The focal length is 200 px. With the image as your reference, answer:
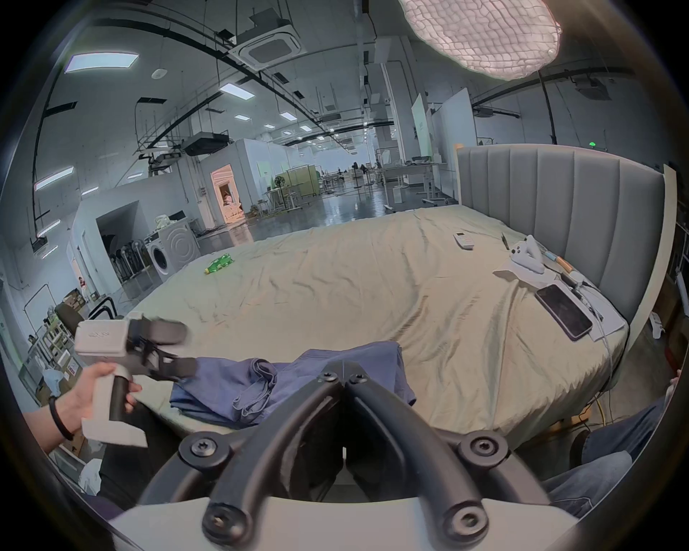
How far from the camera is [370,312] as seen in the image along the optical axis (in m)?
0.44

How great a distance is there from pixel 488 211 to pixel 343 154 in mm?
7013

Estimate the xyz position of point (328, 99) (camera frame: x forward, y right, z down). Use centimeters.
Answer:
(577.8, -59.2, -664.2)

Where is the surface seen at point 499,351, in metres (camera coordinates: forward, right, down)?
(0.265, 0.263, 0.129)

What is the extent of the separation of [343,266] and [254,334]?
34.9 cm

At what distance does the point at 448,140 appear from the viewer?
106.53 inches

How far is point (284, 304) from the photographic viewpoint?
53.3 cm

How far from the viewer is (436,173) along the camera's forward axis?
3.77 meters

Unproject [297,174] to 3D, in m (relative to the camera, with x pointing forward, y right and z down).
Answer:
(6.503, -1.652, -3.543)

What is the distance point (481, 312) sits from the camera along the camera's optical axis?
1.159 ft

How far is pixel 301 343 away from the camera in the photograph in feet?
1.30

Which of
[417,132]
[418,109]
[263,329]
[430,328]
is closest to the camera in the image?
[430,328]

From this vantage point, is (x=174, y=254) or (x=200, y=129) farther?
(x=200, y=129)

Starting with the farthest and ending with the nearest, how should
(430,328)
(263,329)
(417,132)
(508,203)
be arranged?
(417,132), (508,203), (263,329), (430,328)

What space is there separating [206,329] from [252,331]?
176 mm

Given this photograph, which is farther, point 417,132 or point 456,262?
point 417,132

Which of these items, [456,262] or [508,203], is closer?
[456,262]

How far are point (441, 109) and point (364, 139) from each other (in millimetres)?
4224

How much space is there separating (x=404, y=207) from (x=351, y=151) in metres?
4.47

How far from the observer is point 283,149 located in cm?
673.3

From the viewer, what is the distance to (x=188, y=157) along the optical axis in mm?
5221

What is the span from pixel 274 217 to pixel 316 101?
16.638ft

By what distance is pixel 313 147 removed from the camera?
21.267ft
